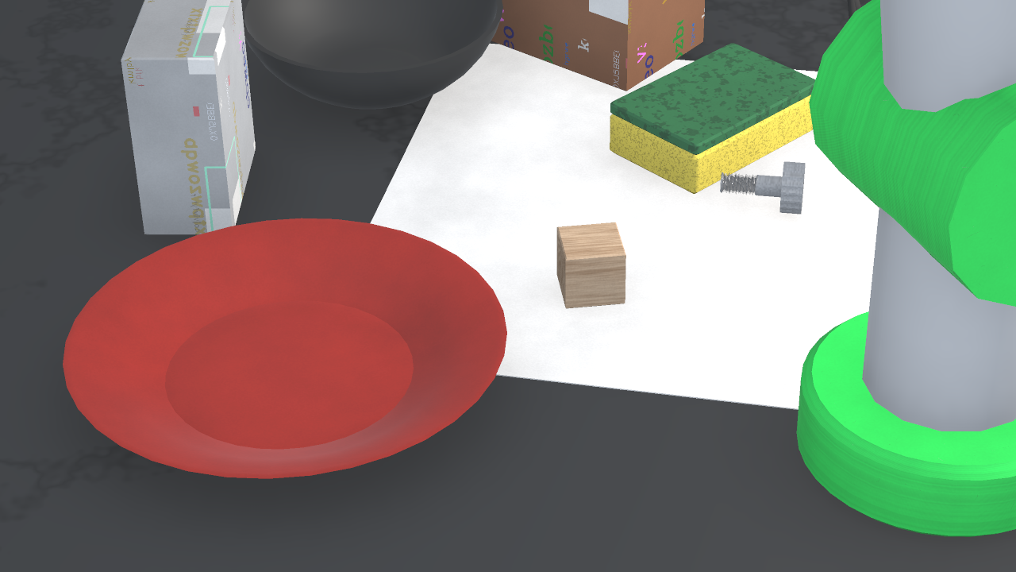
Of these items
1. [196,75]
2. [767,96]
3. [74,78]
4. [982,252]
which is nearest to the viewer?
[982,252]

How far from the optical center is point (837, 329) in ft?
2.785

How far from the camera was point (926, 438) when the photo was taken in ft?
2.592

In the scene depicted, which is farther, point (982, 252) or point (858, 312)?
point (858, 312)

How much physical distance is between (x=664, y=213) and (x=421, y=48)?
0.654ft

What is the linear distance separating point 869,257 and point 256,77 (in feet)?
1.138

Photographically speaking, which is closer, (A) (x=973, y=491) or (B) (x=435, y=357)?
(A) (x=973, y=491)

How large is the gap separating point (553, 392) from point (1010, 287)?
215 mm

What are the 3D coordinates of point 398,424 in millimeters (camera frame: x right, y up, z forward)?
(-44, -56, 842)

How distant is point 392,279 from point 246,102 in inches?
5.70

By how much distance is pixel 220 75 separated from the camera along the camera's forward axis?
94.1cm

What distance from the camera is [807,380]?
82.4cm

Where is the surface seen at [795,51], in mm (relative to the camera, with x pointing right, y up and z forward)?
(154, 125, 1120)

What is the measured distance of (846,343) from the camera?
84.1 centimetres

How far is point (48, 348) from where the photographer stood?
0.907 metres

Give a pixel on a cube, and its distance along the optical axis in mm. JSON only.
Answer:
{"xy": [591, 265], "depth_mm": 913}

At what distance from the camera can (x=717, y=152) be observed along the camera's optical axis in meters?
0.997

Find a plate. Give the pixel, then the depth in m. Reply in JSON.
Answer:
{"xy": [285, 348], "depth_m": 0.897}

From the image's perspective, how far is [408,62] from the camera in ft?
3.631
